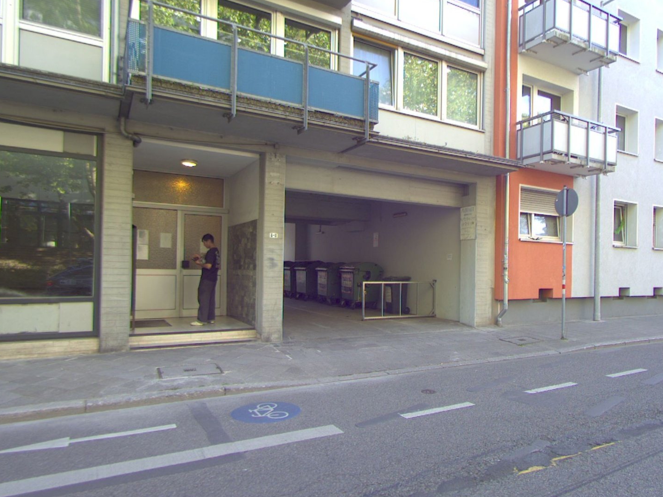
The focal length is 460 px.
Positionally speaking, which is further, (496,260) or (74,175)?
(496,260)

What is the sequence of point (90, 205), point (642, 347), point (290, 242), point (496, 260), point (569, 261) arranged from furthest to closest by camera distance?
point (290, 242) → point (569, 261) → point (496, 260) → point (642, 347) → point (90, 205)

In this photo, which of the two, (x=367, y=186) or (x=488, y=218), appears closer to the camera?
(x=367, y=186)

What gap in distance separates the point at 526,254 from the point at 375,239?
16.7ft

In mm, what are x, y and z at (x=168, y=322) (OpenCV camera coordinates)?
(-3488, 1535, 10081)

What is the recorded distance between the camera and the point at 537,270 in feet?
38.1

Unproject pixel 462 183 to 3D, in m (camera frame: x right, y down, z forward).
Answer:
(3.31, -1.56, 11.38)

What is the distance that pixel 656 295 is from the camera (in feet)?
47.4

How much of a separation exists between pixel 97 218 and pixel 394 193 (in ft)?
19.7

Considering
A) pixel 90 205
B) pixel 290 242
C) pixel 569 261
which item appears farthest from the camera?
pixel 290 242

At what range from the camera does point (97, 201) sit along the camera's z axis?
7.32 m

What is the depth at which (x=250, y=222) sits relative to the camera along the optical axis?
29.0 feet

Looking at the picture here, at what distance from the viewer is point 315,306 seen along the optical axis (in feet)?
45.2

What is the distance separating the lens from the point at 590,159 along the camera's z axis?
11589mm

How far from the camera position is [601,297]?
13.2 metres

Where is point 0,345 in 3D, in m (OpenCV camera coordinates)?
(-4.70, 1.34, 6.82)

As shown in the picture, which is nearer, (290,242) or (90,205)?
(90,205)

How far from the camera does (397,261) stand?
1389 cm

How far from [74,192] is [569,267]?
508 inches

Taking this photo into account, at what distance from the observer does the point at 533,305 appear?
11.8m

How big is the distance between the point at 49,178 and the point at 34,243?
443 inches

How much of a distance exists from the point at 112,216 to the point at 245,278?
398cm

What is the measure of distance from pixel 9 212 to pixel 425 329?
1567cm
